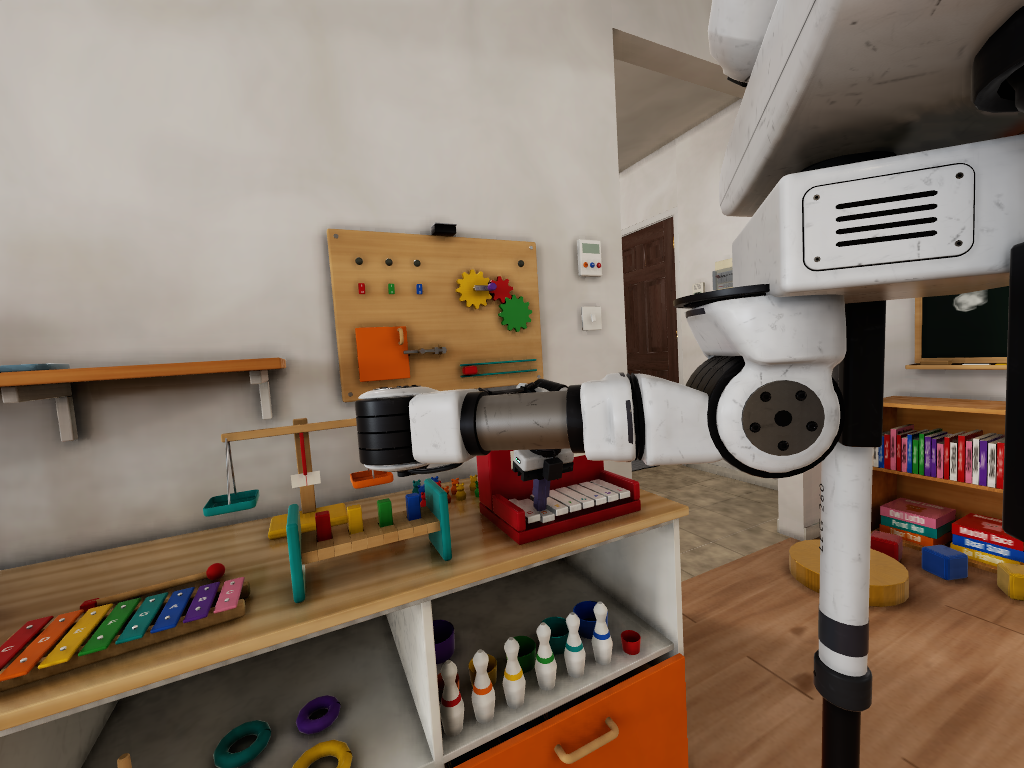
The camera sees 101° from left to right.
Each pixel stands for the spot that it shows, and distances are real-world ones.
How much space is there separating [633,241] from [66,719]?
3.981m

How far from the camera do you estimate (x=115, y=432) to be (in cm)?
90.4

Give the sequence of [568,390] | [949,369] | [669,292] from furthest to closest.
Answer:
1. [669,292]
2. [949,369]
3. [568,390]

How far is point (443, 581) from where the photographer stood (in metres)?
0.684

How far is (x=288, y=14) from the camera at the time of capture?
1.016 metres

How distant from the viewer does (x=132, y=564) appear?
81.4cm

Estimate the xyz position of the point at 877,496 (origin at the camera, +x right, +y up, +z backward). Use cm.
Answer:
(180.6, -55.6, -208.5)

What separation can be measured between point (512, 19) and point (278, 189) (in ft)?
2.897

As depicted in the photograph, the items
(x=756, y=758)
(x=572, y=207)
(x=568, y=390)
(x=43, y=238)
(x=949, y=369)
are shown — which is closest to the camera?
(x=568, y=390)

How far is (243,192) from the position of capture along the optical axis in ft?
3.246

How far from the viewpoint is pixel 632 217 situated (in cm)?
369.9

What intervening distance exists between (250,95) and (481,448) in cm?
109.5

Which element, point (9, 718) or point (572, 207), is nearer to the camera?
point (9, 718)

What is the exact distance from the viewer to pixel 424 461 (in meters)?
0.434

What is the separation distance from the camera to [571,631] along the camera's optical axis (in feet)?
2.889

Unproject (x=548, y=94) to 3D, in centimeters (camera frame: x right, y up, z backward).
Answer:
(11.6, 91.7, -133.6)

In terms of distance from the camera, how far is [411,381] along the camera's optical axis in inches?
45.56

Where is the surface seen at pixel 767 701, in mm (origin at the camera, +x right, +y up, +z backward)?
(704, -874, -1162)

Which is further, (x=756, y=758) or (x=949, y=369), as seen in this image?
(x=949, y=369)

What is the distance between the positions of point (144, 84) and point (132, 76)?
2.2 cm

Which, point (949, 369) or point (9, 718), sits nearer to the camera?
point (9, 718)

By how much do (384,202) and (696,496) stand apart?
99.55 inches

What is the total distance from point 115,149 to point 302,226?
0.367 m
